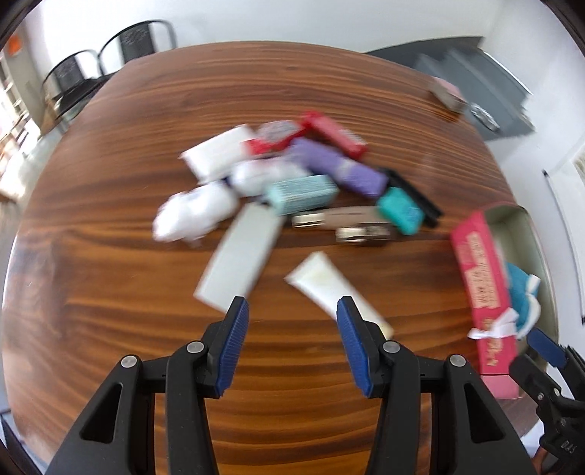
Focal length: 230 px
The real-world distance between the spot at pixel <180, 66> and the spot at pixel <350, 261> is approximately 536 millimetres.
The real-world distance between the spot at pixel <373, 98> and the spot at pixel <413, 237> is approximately 293 millimetres.
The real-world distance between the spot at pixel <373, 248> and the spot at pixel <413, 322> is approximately 90 millimetres.
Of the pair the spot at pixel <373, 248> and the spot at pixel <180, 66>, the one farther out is the spot at pixel <180, 66>.
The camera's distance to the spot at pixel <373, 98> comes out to 369 millimetres.
